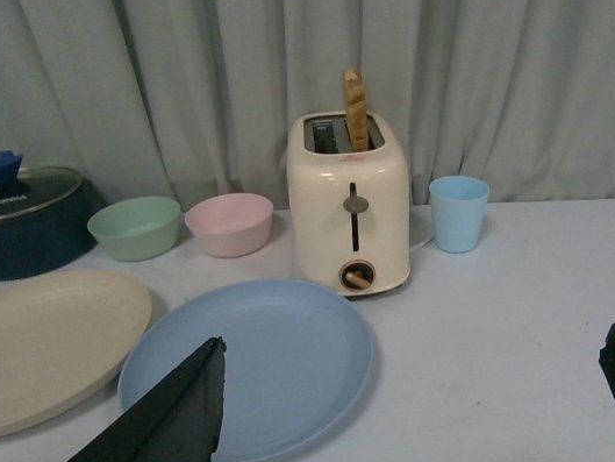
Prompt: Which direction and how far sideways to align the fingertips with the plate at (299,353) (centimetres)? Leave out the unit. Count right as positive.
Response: -6.7

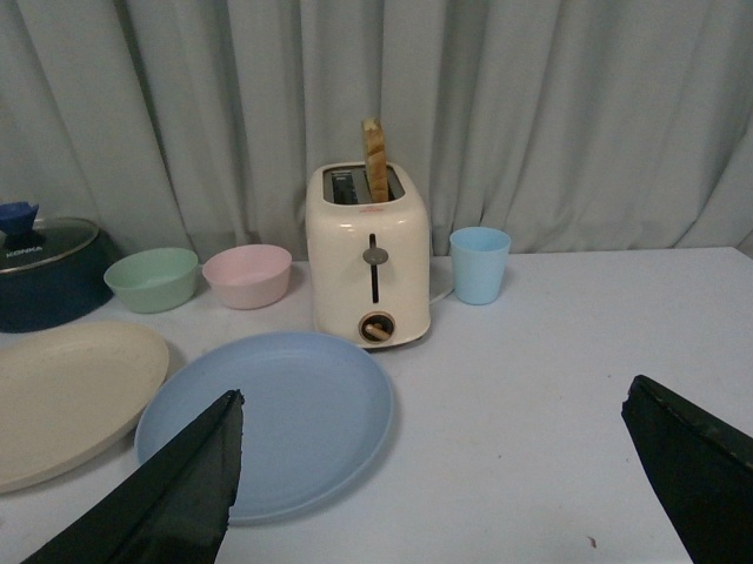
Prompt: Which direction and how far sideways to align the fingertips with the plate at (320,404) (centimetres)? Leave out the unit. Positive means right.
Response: -6.4

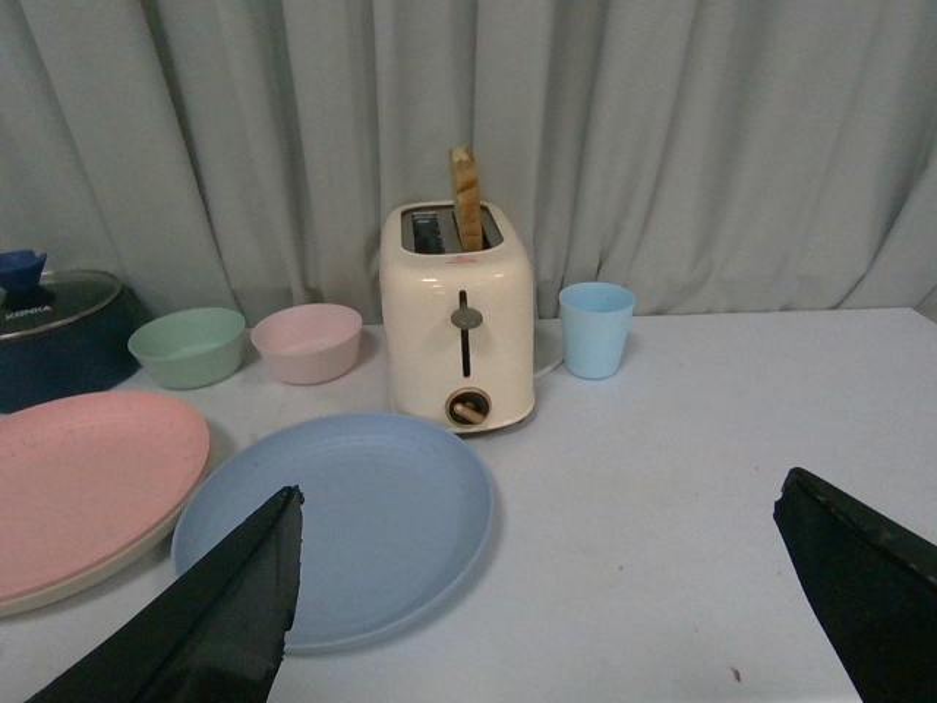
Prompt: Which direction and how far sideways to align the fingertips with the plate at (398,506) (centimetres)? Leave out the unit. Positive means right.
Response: -6.4

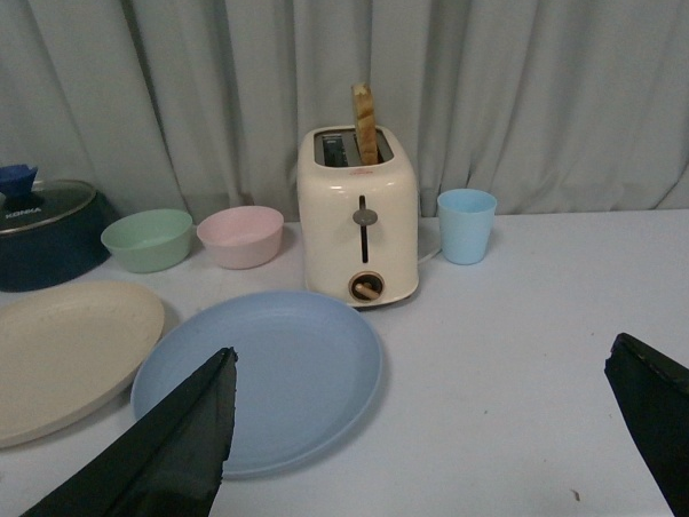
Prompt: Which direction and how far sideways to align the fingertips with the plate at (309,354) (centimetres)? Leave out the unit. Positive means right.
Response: -6.8

